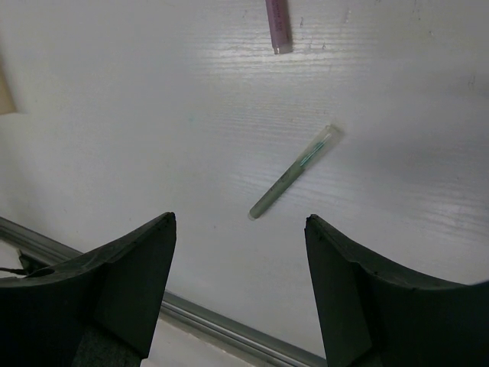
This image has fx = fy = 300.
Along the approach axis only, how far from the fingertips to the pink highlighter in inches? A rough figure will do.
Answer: 5 inches.
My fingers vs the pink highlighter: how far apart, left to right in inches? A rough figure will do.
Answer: Right by 1 inch.
